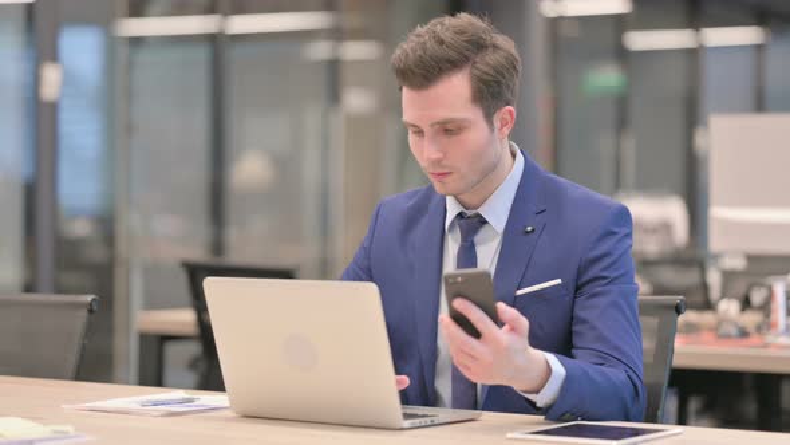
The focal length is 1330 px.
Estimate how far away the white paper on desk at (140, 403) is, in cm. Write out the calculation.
Edges: (75, 409), (225, 395)
Real size ≈ 29.1 cm
Apparent size = √((225 − 75)² + (409 − 395)²) = 151 px
Depth = focal length × real size / apparent size = 1330 × 29.1 / 151 = 256.3 cm
